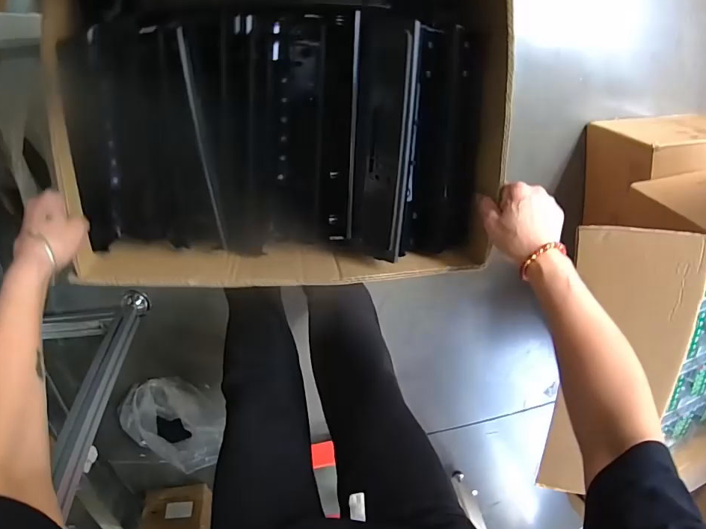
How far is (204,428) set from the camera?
3.536ft

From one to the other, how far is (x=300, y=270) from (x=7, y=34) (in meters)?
0.456

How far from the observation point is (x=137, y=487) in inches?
51.29

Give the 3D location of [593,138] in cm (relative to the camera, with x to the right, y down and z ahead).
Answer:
(57.8, -29.2, 96.0)

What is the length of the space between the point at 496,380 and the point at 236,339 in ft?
2.941

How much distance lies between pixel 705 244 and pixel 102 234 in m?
0.845

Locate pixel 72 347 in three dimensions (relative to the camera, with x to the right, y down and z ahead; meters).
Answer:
(-0.771, 0.243, 1.087)

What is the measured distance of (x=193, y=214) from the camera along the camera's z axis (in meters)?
0.482

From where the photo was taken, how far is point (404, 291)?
1123 mm

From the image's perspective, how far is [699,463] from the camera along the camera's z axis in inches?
37.91

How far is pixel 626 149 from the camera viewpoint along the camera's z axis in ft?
2.660

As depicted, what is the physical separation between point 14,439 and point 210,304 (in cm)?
77.5

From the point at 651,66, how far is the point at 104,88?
121.0 cm

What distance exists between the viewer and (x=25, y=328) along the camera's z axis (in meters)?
0.297

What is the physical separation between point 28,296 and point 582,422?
0.485 m

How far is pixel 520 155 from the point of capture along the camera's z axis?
96.0cm

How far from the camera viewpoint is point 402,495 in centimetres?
52.4

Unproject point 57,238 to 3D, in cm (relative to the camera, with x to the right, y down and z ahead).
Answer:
(-27.3, -2.1, 36.2)
